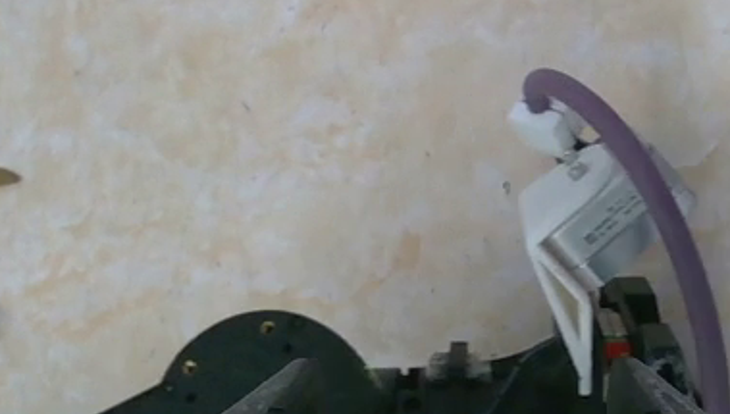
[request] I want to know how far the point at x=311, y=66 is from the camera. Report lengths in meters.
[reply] 0.44 m.
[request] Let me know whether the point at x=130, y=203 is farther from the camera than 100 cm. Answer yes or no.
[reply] No.
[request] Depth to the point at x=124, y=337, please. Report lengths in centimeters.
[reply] 48 cm.
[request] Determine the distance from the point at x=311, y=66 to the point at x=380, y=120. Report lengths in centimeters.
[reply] 5 cm.
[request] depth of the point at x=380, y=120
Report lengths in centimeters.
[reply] 42 cm.
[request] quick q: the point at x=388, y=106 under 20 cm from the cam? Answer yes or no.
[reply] No.
